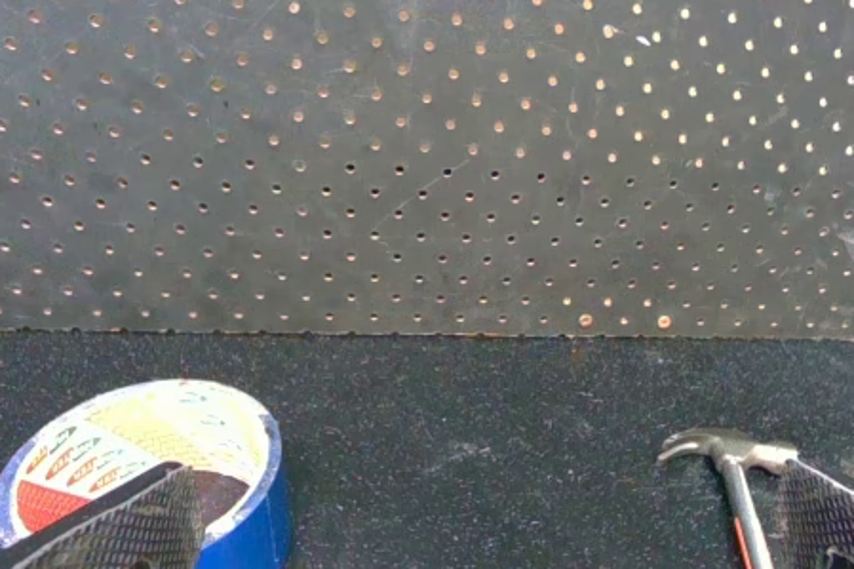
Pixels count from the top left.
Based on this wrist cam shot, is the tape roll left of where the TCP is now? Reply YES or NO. YES.
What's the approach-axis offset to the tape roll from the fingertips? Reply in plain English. 123 millimetres in the pointing direction.
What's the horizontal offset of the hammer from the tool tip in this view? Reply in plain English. About 113 millimetres to the right.
